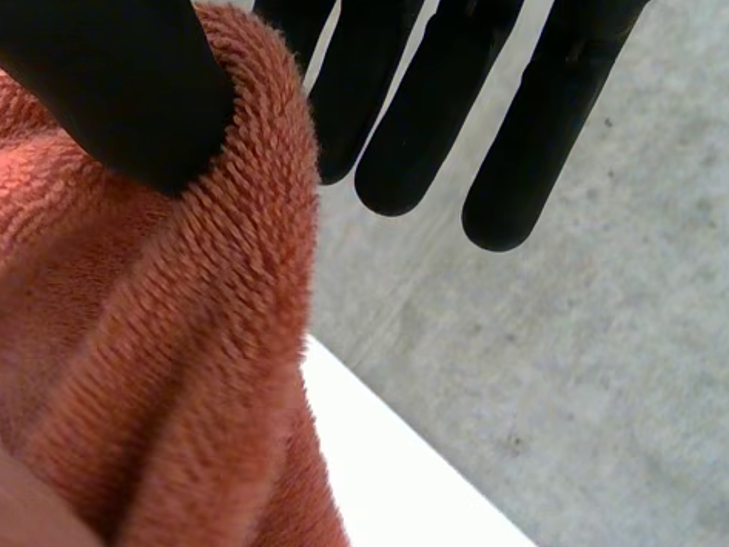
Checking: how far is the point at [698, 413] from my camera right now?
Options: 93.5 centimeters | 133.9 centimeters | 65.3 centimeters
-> 65.3 centimeters
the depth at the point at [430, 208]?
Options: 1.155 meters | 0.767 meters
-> 0.767 meters
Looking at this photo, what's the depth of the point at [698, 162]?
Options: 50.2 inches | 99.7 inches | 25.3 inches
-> 25.3 inches
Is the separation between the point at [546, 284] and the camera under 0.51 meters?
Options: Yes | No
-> No
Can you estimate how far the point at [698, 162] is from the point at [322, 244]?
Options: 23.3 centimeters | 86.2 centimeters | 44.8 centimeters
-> 44.8 centimeters
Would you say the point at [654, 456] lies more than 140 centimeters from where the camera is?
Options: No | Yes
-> No
